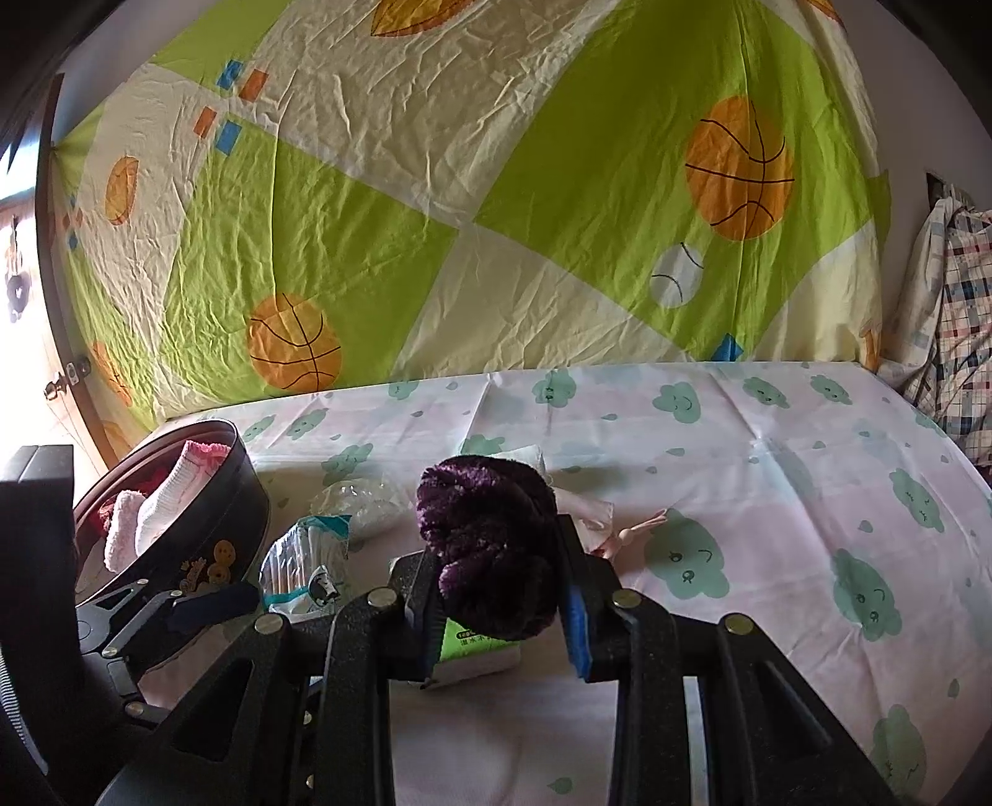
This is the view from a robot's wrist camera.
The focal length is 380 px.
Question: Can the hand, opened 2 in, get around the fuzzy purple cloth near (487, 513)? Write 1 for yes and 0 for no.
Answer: 1

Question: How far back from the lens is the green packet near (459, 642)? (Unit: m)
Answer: 0.137 m.

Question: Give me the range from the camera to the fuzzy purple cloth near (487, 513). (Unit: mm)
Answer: 93 mm.

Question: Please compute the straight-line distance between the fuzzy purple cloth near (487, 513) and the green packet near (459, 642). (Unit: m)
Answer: 0.081 m.

